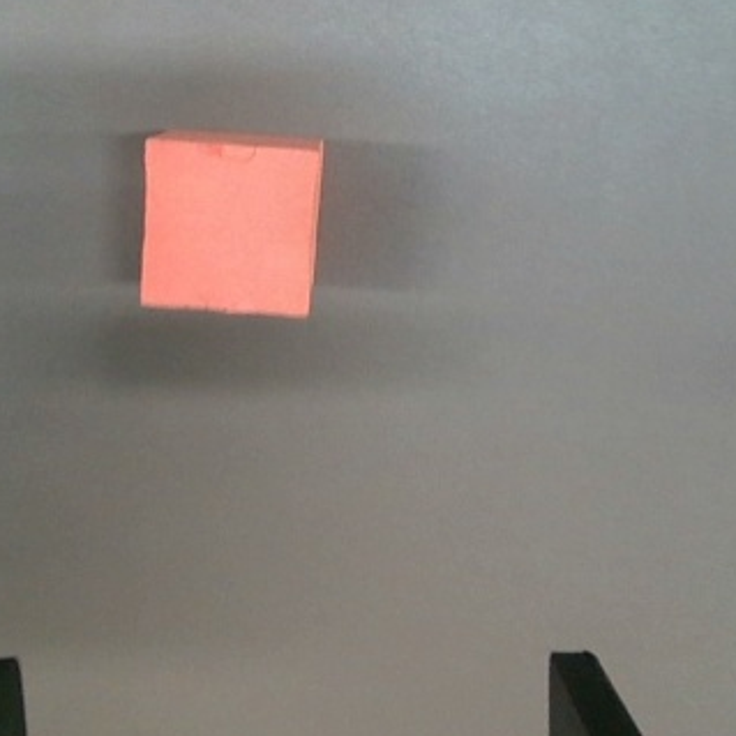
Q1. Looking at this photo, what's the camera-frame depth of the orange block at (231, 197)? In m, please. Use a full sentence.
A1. Looking through the camera, the orange block at (231, 197) is about 0.320 meters away.

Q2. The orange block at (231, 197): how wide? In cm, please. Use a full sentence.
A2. The orange block at (231, 197) is approximately 6.2 centimeters in width.

